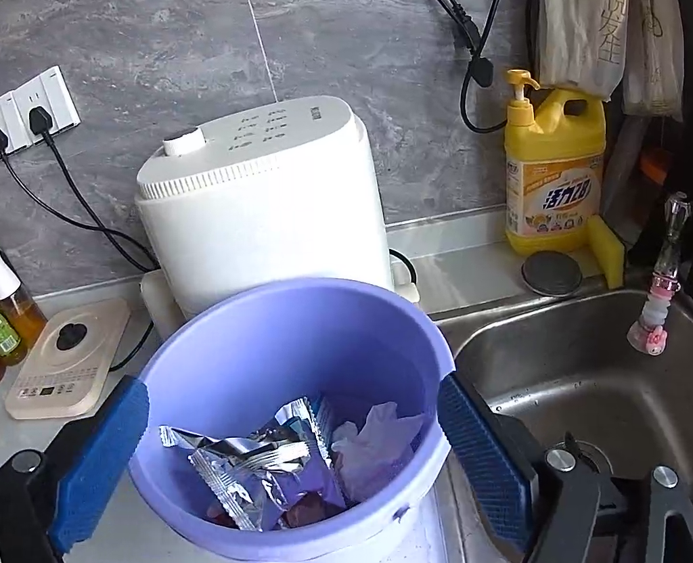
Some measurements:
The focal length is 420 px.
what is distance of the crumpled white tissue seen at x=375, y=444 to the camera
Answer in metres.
Roughly 0.262 metres from the viewpoint.
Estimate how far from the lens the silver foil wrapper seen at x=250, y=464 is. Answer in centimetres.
Looks like 20.5 centimetres.
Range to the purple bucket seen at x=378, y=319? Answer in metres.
Roughly 0.276 metres from the viewpoint.
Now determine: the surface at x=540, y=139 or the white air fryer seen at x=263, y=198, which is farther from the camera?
The surface at x=540, y=139 is deeper.
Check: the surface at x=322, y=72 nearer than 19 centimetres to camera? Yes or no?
No
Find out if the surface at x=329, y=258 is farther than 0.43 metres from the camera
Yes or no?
No
